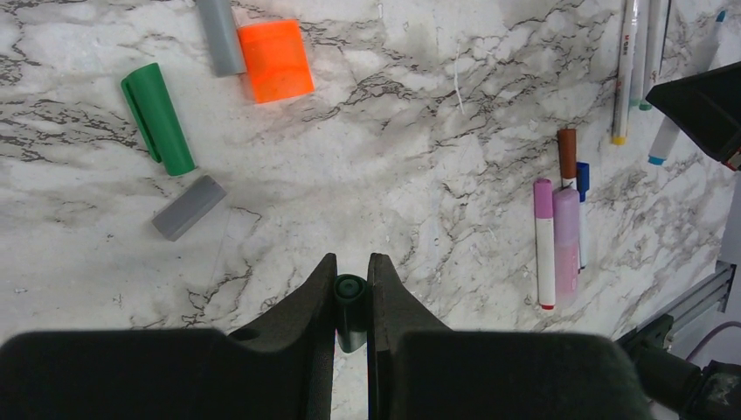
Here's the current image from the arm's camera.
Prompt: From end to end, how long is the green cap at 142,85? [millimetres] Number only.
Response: 41

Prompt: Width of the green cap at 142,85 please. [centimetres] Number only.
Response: 1.5

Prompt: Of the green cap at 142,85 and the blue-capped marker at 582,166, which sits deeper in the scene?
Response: blue-capped marker

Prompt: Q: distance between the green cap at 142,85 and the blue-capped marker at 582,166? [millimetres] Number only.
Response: 305

